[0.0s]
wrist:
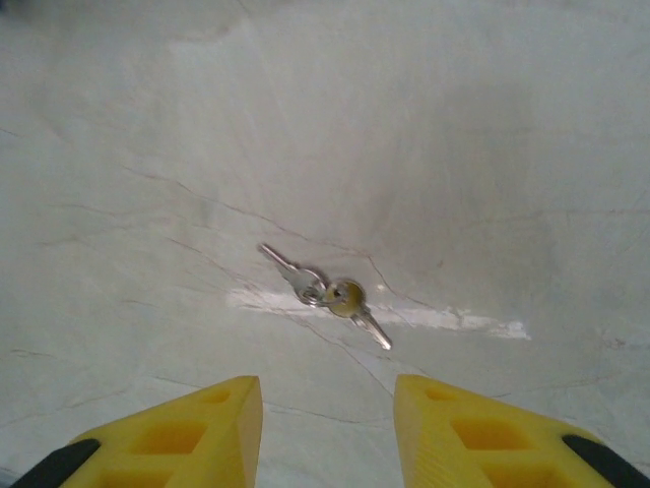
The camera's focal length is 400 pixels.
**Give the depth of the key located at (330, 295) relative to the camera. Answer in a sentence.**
Measured from the camera, the key located at (330, 295) is 14.3 cm away.

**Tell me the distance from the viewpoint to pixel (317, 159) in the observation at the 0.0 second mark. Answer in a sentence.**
Relative to the camera, pixel (317, 159) in the observation at the 0.0 second mark sits at a depth of 13.2 cm.

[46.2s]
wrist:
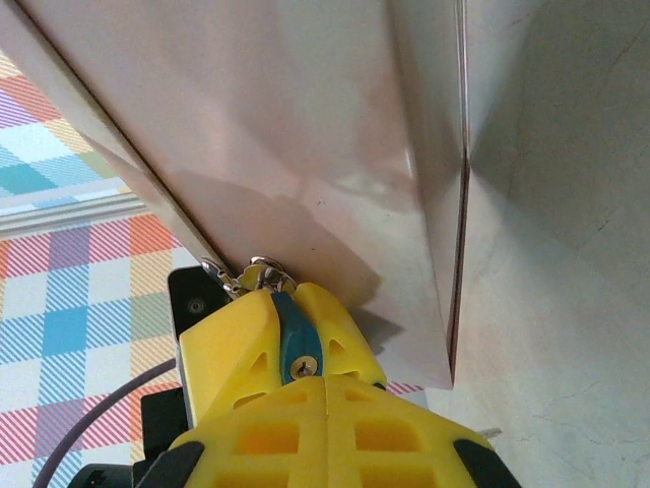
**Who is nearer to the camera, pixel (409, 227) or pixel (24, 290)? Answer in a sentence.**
Of pixel (409, 227) and pixel (24, 290), the camera is closer to pixel (409, 227).

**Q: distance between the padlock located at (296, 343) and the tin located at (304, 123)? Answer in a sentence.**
Between the padlock located at (296, 343) and the tin located at (304, 123), the distance is 5.4 cm.

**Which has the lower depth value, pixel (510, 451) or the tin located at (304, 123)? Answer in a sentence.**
Checking pixel (510, 451) against the tin located at (304, 123), the one with less depth is the tin located at (304, 123).

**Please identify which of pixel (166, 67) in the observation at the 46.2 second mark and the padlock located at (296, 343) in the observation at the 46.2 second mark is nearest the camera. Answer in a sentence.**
The nearer to the camera, of pixel (166, 67) in the observation at the 46.2 second mark and the padlock located at (296, 343) in the observation at the 46.2 second mark, is pixel (166, 67) in the observation at the 46.2 second mark.

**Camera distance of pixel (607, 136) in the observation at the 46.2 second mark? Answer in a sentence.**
The camera's distance to pixel (607, 136) in the observation at the 46.2 second mark comes out to 16.1 cm.

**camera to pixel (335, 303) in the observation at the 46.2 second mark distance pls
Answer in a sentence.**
The picture puts pixel (335, 303) in the observation at the 46.2 second mark at a depth of 12.3 cm.

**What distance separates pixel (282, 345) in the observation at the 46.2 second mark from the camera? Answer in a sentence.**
From the lens, pixel (282, 345) in the observation at the 46.2 second mark is about 10.4 cm away.

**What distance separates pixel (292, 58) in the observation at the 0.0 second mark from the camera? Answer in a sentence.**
Judging by eye, pixel (292, 58) in the observation at the 0.0 second mark is 12.6 cm from the camera.

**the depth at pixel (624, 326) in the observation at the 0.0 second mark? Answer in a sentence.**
The camera sees pixel (624, 326) in the observation at the 0.0 second mark at a depth of 11.4 cm.

